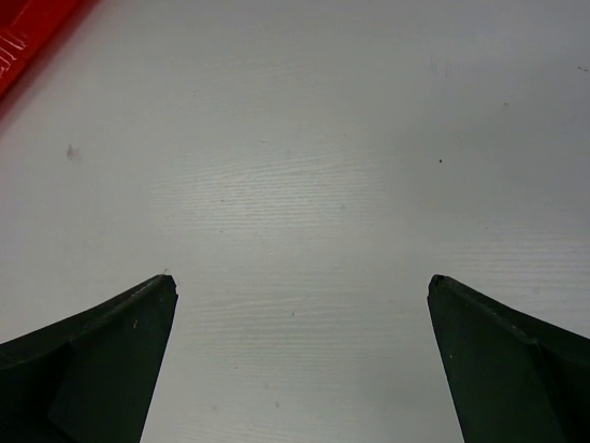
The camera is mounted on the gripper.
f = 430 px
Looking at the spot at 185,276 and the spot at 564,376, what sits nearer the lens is the spot at 564,376.
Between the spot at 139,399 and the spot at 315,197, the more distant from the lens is the spot at 315,197.
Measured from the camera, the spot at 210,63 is 376 mm away.
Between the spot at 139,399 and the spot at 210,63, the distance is 321 mm.
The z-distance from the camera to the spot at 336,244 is 318 mm.
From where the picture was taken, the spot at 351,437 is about 295 mm away.
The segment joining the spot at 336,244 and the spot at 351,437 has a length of 137 mm.
